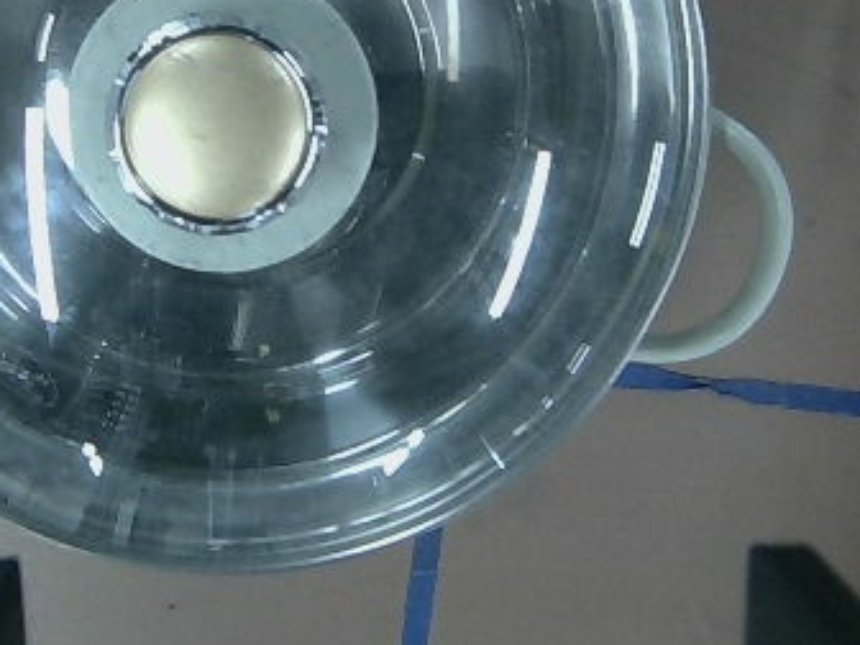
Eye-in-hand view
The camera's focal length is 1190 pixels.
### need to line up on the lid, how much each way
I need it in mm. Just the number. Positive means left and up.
+25, +67

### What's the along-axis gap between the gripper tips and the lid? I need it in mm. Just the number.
85

